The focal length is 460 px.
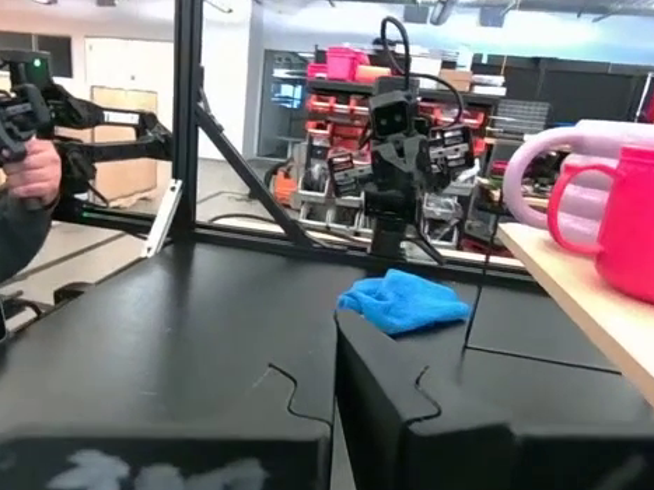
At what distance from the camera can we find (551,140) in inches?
15.03

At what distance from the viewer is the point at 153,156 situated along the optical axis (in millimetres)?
776

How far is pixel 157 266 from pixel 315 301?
0.798ft

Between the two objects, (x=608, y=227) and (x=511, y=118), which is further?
(x=511, y=118)

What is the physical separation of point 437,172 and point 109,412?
1.540 ft

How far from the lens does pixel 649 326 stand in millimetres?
259

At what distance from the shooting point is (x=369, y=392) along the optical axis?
0.239 ft

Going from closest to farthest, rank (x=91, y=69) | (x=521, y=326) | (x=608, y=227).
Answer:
(x=608, y=227) → (x=521, y=326) → (x=91, y=69)

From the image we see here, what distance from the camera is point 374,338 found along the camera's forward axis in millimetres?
86

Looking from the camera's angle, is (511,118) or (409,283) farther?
(511,118)

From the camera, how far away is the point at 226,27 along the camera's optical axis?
434.7 centimetres

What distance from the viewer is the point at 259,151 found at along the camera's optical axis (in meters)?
4.564

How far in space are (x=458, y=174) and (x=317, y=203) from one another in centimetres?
182.5

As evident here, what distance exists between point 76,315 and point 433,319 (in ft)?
1.366

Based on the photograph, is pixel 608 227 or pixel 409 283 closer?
pixel 608 227

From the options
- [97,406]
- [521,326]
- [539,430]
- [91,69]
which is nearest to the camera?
[539,430]

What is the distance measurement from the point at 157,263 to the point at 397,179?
1.208 feet

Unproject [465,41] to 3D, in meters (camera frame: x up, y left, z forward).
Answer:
(1.809, -1.218, 4.139)

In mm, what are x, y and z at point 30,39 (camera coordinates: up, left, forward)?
(1938, 2798, 4017)

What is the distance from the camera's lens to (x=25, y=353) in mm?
399

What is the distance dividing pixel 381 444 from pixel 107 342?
44.1 cm

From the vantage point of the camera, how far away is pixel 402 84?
0.639m

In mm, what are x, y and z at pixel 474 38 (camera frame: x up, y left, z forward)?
(1828, -1288, 4132)
